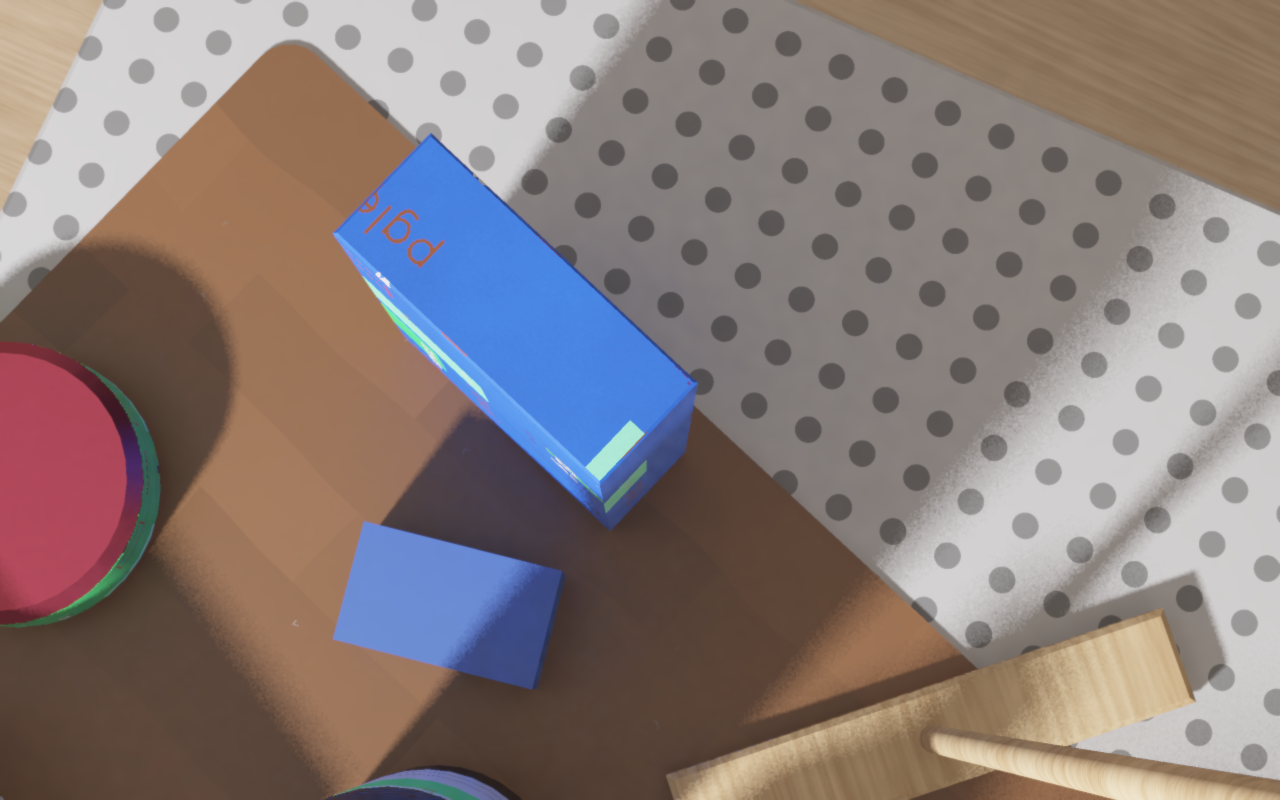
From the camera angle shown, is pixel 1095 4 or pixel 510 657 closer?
pixel 510 657

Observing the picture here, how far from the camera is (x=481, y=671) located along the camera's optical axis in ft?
2.328

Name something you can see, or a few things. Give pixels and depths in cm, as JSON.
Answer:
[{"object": "box", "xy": [521, 331], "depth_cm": 57.6}]

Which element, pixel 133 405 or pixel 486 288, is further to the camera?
pixel 133 405

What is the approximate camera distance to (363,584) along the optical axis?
28.06 inches

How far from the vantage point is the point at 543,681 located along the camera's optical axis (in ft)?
2.441

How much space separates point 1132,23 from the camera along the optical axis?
164.5 cm

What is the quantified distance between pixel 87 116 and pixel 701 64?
196 mm

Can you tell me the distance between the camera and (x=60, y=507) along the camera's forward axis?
715 millimetres

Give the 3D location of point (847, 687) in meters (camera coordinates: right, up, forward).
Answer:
(0.064, -0.089, 0.744)

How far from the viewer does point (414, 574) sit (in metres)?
0.713

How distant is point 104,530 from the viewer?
71.4 centimetres

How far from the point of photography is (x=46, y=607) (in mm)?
714

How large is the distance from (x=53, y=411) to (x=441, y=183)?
0.196 metres

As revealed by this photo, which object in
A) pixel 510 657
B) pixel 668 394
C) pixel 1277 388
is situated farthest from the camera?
pixel 1277 388

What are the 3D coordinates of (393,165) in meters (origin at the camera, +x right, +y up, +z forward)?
(-0.078, 0.074, 0.763)

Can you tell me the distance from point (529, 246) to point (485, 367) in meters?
0.031

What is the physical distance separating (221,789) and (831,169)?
27.1cm
